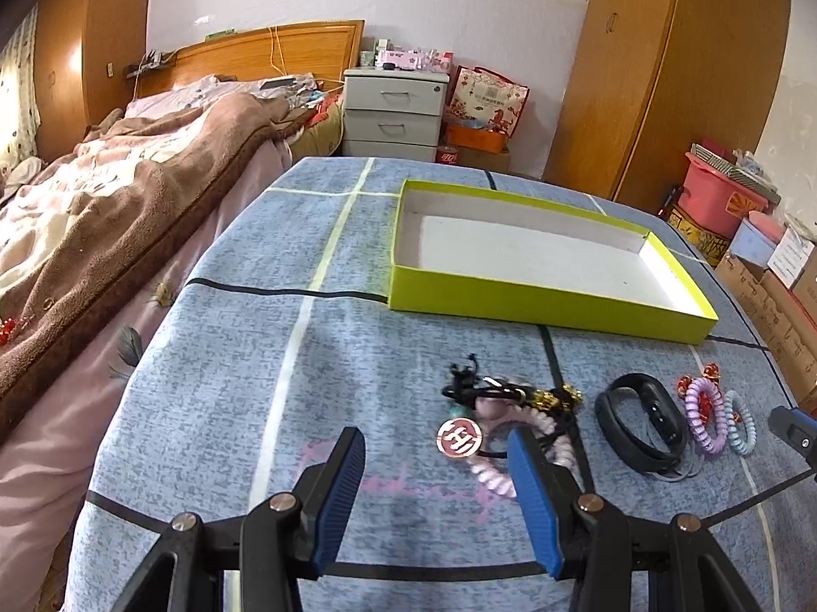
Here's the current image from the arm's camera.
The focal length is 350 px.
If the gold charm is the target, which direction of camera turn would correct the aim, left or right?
right
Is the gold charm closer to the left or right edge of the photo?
right
